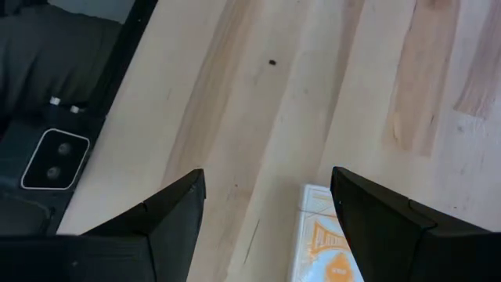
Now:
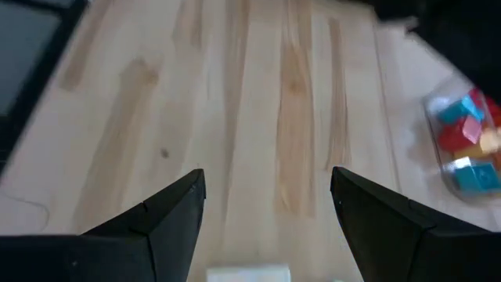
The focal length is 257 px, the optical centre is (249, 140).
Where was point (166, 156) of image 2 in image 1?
[274, 64]
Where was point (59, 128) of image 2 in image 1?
[176, 25]
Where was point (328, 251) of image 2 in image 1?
[438, 196]
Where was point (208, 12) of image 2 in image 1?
out of view
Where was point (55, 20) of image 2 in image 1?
out of view
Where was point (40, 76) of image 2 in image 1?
out of view
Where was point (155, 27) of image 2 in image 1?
out of view
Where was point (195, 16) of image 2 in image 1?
out of view
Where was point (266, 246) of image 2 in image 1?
[366, 175]
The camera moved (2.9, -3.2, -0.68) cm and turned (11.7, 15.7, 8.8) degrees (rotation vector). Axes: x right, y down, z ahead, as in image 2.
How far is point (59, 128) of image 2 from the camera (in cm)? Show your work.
Match in image 1: (176, 25)
Lens distortion: small
Corrected for the turn = (176, 25) rotated by (-11.7, -15.7, -8.8) degrees = (85, 91)
Disparity in y = 91 - 128 = -37 px
Pixels from centre = 91 - 140 = -49 px
Depth = (focal length * move down - pixels from centre * move ahead) / disparity = (257 * (-3.2) - (-49) * (-0.68)) / (-37) = (-822.4 - 33.32) / (-37) = -855.72 / (-37) = 23.1 cm
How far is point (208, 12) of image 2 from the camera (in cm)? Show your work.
Match in image 1: out of view, so can't triangulate
Depth by eye ~ 32.5 cm
